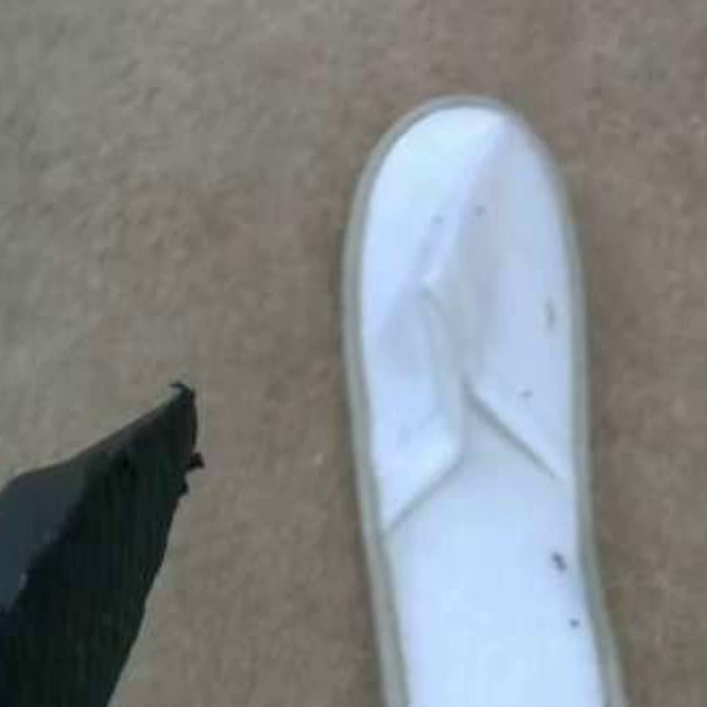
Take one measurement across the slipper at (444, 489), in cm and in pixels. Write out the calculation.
Actual span ≈ 9.2 cm
Edges: (358, 499), (587, 475)
Span in pixels = √((587 − 358)² + (499 − 475)²) = 230 px
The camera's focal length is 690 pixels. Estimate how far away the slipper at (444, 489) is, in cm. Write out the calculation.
Depth = focal length × actual span / span in pixels = 690 × 9.2 / 230 = 27.6 cm
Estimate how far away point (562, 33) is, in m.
0.40
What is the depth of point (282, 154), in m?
0.35
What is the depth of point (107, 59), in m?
0.37
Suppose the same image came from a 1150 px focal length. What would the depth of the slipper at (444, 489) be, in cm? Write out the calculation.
Depth = focal length × actual span / span in pixels = 1150 × 9.2 / 230 = 46.0 cm
